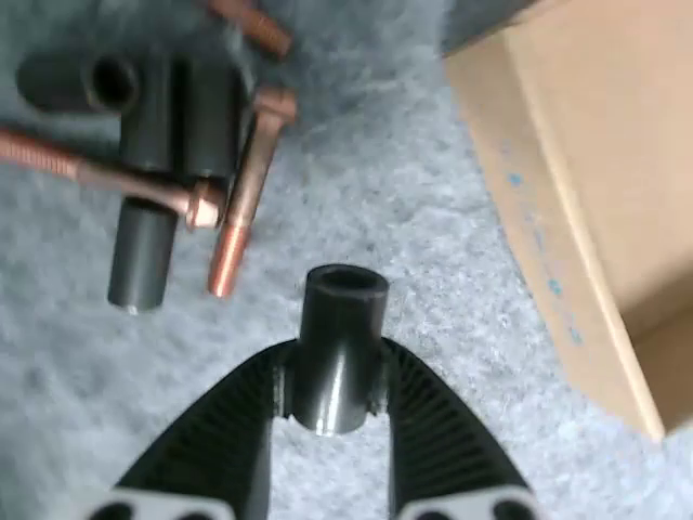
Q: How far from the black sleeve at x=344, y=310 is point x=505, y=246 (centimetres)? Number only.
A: 11.6
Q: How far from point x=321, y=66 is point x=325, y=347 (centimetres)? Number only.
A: 10.7
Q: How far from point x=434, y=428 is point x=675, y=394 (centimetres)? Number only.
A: 14.3
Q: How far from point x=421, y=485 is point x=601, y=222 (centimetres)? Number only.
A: 16.3
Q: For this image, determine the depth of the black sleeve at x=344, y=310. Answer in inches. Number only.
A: 4.1
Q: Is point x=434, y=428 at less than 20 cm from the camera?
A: Yes
